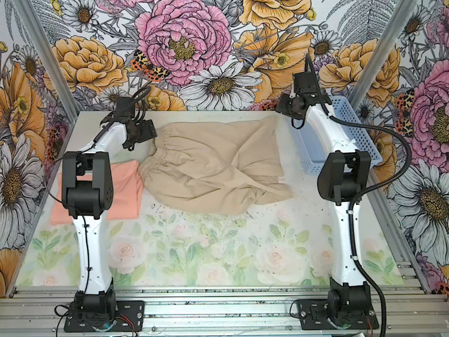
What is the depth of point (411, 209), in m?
0.915
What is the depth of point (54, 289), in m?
0.814
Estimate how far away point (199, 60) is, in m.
1.083
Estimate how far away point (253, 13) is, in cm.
95.1
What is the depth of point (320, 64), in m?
1.100
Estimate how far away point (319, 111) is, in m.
0.767
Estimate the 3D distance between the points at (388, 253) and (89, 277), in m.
0.851
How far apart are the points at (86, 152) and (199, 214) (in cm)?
45.8
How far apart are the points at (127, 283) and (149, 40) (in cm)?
78.6
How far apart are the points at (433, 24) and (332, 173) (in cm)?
57.5
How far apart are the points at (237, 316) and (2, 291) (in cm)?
67.1
